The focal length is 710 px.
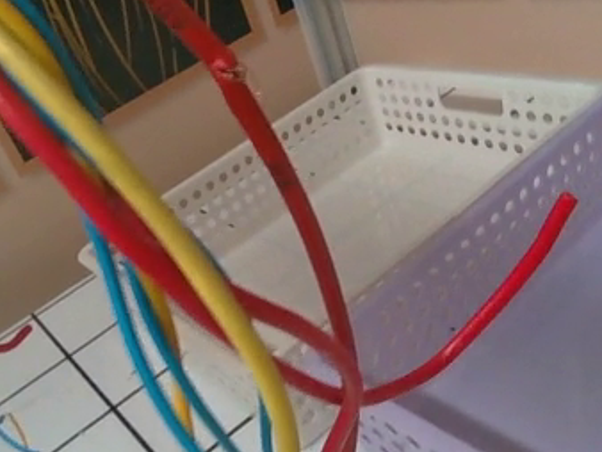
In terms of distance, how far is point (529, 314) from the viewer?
1.499ft

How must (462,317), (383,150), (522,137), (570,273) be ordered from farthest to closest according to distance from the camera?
1. (383,150)
2. (522,137)
3. (570,273)
4. (462,317)

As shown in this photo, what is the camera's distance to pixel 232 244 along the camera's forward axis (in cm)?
64.0

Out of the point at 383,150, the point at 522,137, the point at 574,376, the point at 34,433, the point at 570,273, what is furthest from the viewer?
the point at 383,150

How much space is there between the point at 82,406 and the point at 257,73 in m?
0.478

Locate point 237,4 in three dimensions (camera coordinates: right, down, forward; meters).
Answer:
(-0.074, -0.253, 0.821)

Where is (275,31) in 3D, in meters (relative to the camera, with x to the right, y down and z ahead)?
(-0.033, -0.232, 0.858)

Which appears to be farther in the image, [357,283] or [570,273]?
[357,283]

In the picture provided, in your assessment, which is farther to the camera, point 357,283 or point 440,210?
point 440,210

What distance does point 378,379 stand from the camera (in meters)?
0.406

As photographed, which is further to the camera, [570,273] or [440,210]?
[440,210]

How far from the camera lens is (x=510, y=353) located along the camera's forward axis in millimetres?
434

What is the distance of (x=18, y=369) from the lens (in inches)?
23.25

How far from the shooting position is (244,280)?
0.593 meters

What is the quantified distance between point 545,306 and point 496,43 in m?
0.356

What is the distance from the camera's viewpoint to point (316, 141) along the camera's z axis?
2.211 feet

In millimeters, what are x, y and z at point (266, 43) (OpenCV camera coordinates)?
(-43, -216, 854)

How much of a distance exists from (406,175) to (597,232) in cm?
19.4

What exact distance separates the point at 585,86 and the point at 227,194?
29.4 centimetres

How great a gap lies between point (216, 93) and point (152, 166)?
115 mm

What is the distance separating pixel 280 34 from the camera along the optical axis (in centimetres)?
86.4

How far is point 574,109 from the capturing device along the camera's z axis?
1.749 feet

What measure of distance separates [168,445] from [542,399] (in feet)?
0.777
